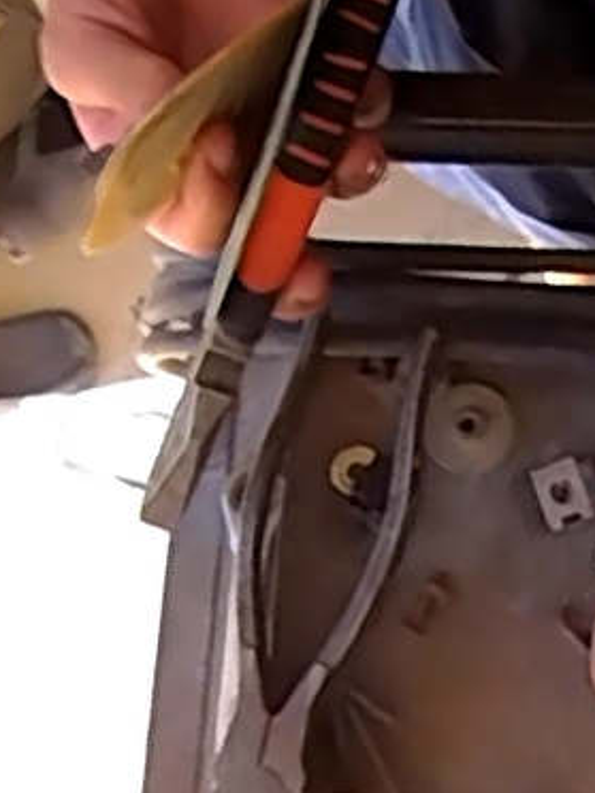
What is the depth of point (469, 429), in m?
0.439
